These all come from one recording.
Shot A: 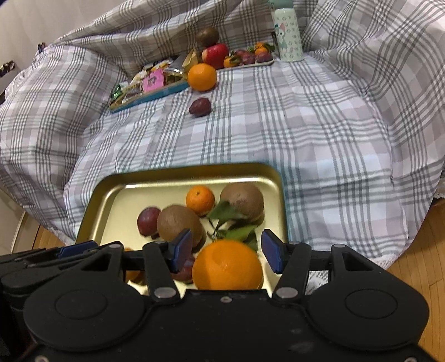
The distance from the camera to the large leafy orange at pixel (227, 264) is 17.3 centimetres.
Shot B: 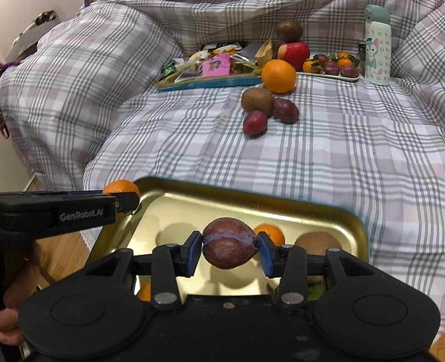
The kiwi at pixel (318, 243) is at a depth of 18.4 centimetres.
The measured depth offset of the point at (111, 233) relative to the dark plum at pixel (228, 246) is 13.1 centimetres.
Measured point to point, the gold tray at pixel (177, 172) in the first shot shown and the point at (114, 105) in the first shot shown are 39.7 centimetres apart.
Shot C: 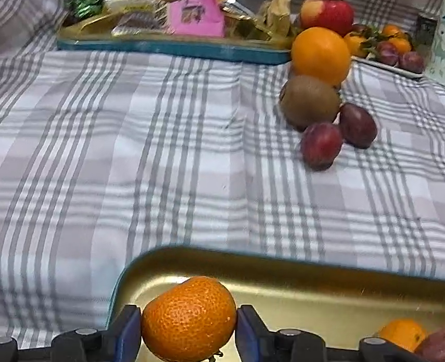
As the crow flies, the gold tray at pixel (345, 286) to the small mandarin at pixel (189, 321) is 16.5 centimetres.
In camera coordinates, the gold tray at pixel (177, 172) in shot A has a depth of 31.3 centimetres.
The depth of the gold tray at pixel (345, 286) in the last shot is 26.0 centimetres.
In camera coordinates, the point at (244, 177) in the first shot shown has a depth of 30.2 centimetres.
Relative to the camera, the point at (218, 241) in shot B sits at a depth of 12.8 centimetres.
